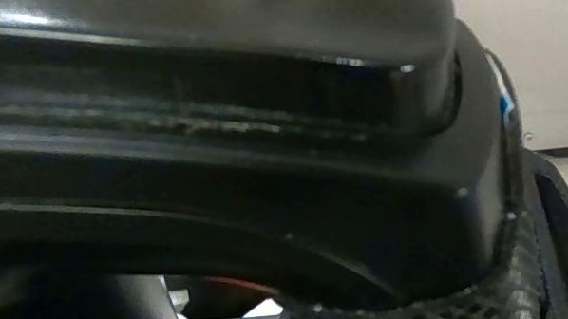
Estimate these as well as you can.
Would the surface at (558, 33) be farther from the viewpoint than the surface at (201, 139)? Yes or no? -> Yes.
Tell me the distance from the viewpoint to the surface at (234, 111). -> The camera is 5.6 centimeters from the surface at (234, 111).
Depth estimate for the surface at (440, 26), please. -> Looks like 6.1 centimeters.
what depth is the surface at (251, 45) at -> The surface at (251, 45) sits about 5.4 centimeters away.
